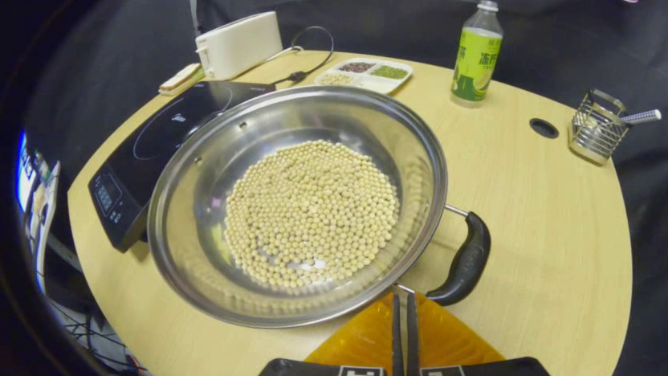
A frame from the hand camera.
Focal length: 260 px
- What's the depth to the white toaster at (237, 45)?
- 51.6 centimetres
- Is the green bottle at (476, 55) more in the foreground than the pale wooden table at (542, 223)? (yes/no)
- No
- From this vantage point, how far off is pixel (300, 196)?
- 26.1 centimetres
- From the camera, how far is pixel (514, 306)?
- 16.0 centimetres
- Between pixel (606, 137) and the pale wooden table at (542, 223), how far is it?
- 20.9 centimetres
